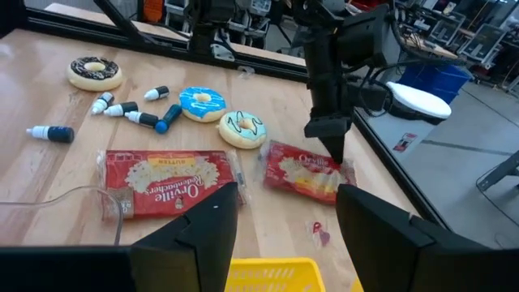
The toy donut @ (242, 129) sits 33.1 cm from the gripper's fingertips.
In the gripper's forward direction, the gap from the tips to the red popcorn packet @ (302, 171) measures 27.5 cm.
Aligning the TCP with the red popcorn packet @ (302, 171) requires a shift to the right.
